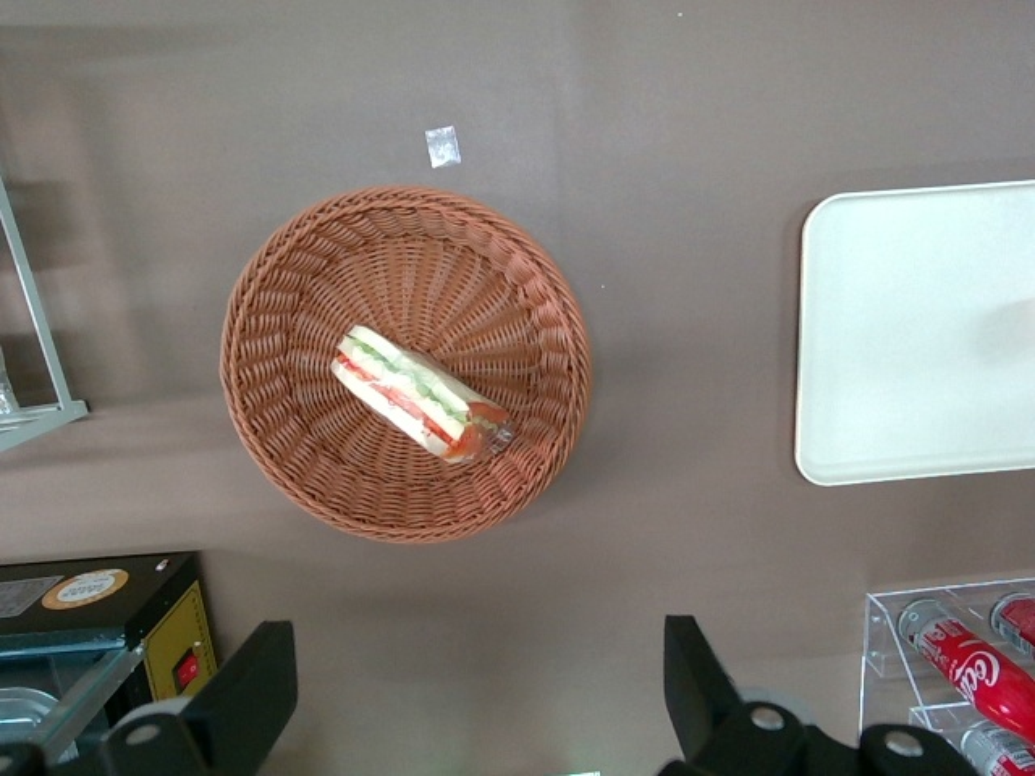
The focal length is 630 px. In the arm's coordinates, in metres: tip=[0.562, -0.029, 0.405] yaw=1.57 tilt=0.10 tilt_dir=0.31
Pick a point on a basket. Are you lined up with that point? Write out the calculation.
Basket: pixel (418, 265)
Spot straight below the gripper: (491, 342)
Error right in the picture ≈ -0.059 m
Error up in the picture ≈ 0.065 m
Picture right, in the arm's axes = (cos(yaw), sin(yaw)) = (cos(1.57), sin(1.57)) = (0.001, 1.000)
Picture up, in the arm's axes = (-sin(yaw), cos(yaw)) = (-1.000, 0.001)
Move = error right × picture right + error up × picture up = -0.059 × (0.001, 1.000) + 0.065 × (-1.000, 0.001) = (-0.065, -0.059) m
Target = tip + move = (0.562, -0.029) + (-0.065, -0.059) = (0.497, -0.088) m
Distance to move = √((-0.065)² + (-0.059)²) = 0.088 m
Lined up (within 0.02 m)? 0.088 ≥ 0.02, so no
